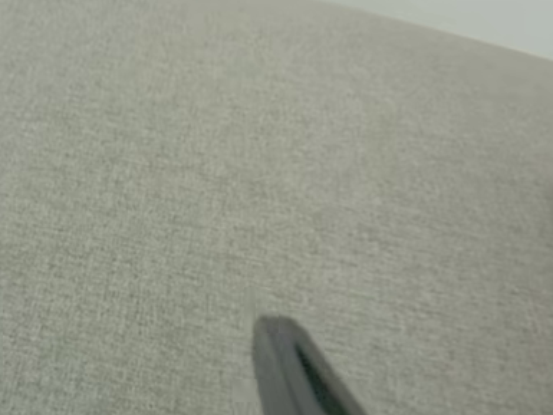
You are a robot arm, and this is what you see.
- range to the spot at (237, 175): 24cm.
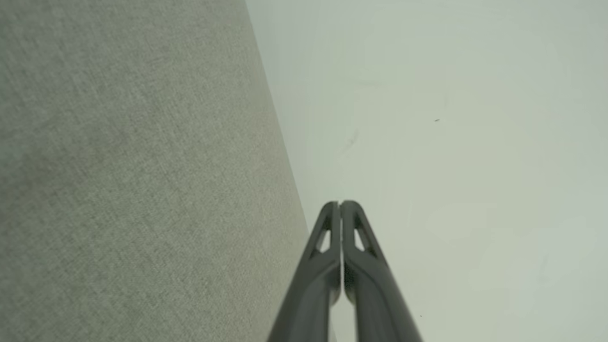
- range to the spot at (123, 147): 16cm.
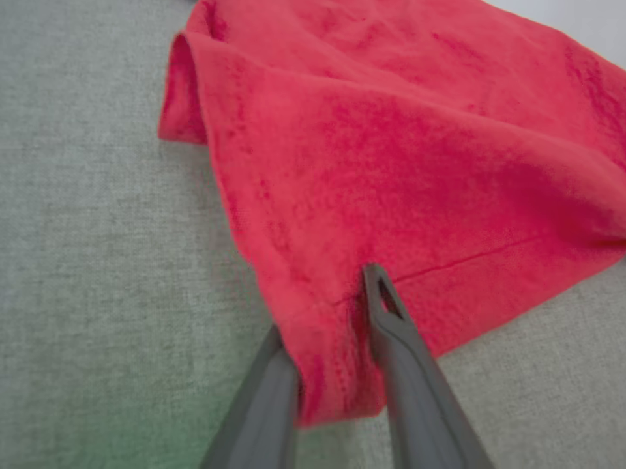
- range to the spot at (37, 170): 10cm.
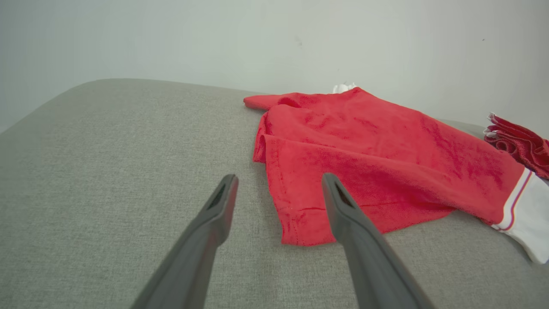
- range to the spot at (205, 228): 7cm.
